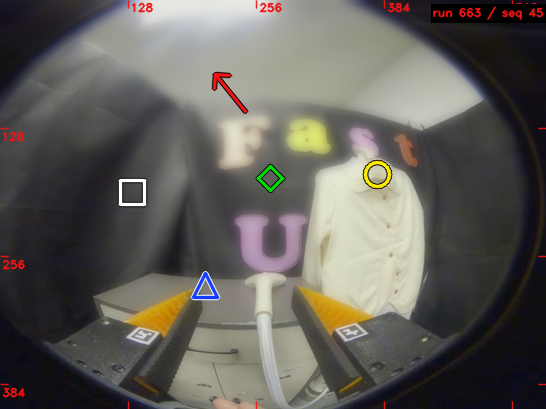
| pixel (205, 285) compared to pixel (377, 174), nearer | Pixel (205, 285) |
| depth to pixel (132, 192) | 51.9 centimeters |
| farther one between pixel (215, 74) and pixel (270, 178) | Pixel (215, 74) |
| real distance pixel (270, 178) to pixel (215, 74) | 189.4 centimeters |
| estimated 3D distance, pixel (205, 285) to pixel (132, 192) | 44.8 centimeters |
